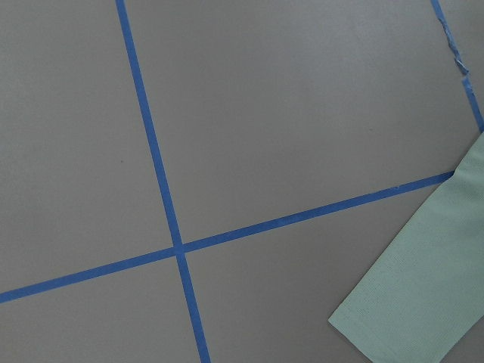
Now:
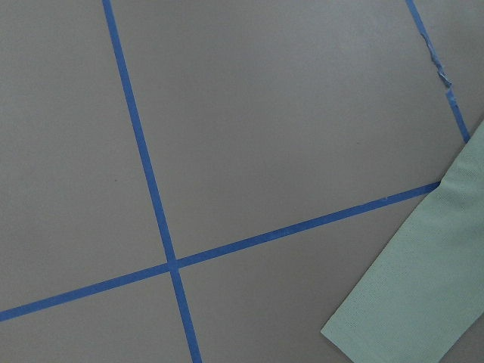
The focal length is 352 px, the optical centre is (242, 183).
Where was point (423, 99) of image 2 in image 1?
[439, 86]
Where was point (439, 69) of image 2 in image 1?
[455, 55]
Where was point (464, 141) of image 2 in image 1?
[479, 131]
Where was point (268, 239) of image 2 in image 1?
[276, 225]
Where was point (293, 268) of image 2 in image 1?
[302, 256]
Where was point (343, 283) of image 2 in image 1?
[352, 271]
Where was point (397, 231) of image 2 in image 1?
[408, 220]
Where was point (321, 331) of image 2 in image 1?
[329, 320]
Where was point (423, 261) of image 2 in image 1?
[434, 251]
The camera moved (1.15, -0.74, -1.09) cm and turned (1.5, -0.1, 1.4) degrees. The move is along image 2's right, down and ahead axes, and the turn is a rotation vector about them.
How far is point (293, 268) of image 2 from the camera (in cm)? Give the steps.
Match in image 1: (302, 256)
Lens distortion: small
Corrected for the turn = (302, 256) rotated by (-1.5, 0.1, -1.4) degrees = (305, 264)
Shift in x = 305 − 293 = 12 px
Pixels from centre = 305 − 242 = 63 px
Depth = (focal length × move right − pixels from centre × move ahead) ÷ shift = (352 × 1.15 − 63 × (-1.09)) ÷ 12 = (404.8 − (-68.67)) ÷ 12 = 473.47 ÷ 12 = 39.5 cm
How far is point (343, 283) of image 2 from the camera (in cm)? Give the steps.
Match in image 1: (352, 271)
Lens distortion: small
Corrected for the turn = (352, 271) rotated by (-1.5, 0.1, -1.4) degrees = (356, 278)
Shift in x = 356 − 343 = 13 px
Pixels from centre = 356 − 242 = 114 px
Depth = (focal length × move right − pixels from centre × move ahead) ÷ shift = (352 × 1.15 − 114 × (-1.09)) ÷ 13 = (404.8 − (-124.26)) ÷ 13 = 529.06 ÷ 13 = 40.7 cm
